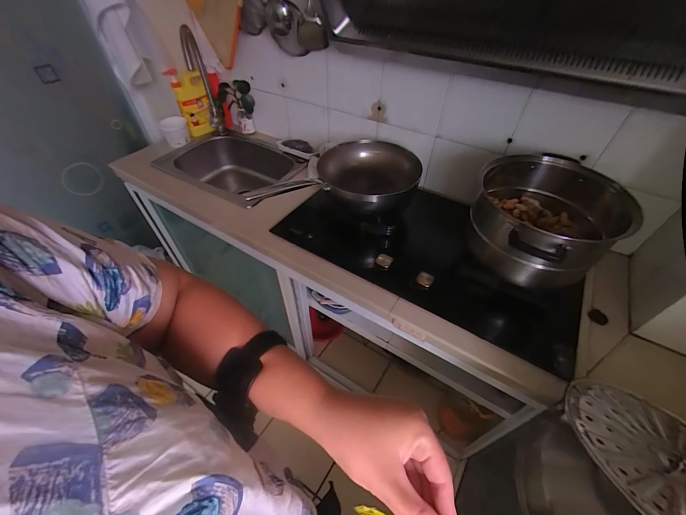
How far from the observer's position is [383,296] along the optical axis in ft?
2.349

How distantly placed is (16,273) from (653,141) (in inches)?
43.53

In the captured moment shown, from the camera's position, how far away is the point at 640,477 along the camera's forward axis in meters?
0.367

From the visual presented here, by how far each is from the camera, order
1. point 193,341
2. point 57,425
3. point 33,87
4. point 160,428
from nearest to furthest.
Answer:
point 57,425
point 160,428
point 193,341
point 33,87

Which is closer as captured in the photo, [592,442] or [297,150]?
[592,442]

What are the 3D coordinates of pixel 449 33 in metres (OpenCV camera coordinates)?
(0.237, -0.502, 0.657)

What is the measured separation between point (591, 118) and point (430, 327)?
2.147 feet

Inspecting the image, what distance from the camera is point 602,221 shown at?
0.632 metres

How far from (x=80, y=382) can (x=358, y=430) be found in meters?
0.178

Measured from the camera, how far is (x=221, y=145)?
1265 millimetres

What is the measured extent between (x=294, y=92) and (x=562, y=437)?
3.845 feet

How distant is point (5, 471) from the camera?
112 mm

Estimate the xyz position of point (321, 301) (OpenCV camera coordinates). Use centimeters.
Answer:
(-7.2, 14.4, 96.2)

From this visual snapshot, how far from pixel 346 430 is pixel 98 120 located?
4.613ft

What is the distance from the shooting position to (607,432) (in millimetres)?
422

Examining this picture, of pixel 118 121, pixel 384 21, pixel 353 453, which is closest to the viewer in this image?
pixel 353 453

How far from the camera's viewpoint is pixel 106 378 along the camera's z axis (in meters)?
0.161

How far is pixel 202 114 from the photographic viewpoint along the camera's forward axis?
117.1 centimetres

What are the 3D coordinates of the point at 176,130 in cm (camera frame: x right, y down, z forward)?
(-66.1, -50.5, 116.5)

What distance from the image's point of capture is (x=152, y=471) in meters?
0.143

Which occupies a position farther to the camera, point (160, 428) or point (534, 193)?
point (534, 193)

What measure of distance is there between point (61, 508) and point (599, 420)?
609 mm
